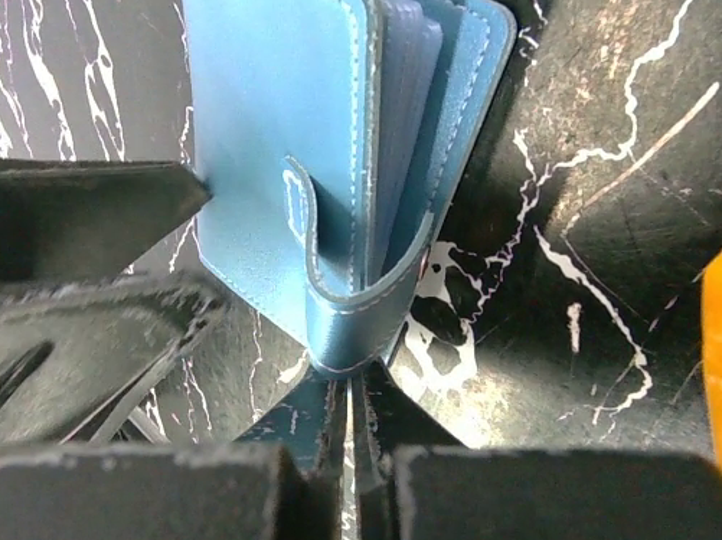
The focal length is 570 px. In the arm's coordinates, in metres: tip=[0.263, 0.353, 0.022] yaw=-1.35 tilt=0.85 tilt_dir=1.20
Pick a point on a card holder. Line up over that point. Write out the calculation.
Card holder: at (345, 68)
Going straight down, the gripper lands at: (382, 336)
Error right in the image ≈ 0.016 m, ignoring height (the point only appears left of the landing spot because of the viewpoint)
Error up in the image ≈ 0.072 m
Image right, in the arm's axes = (cos(yaw), sin(yaw)) = (cos(-1.35), sin(-1.35)) = (0.219, -0.976)
Image up, in the arm's axes = (-sin(yaw), cos(yaw)) = (0.976, 0.219)
Move = error right × image right + error up × image up = 0.016 × (0.219, -0.976) + 0.072 × (0.976, 0.219) = (0.074, 0.000) m
Goal = tip + move = (0.263, 0.353) + (0.074, 0.000) = (0.337, 0.353) m
Distance to move = √(0.074² + 0.000²) = 0.074 m
Lined up before the move (within 0.02 m)? 0.074 ≥ 0.02, so no
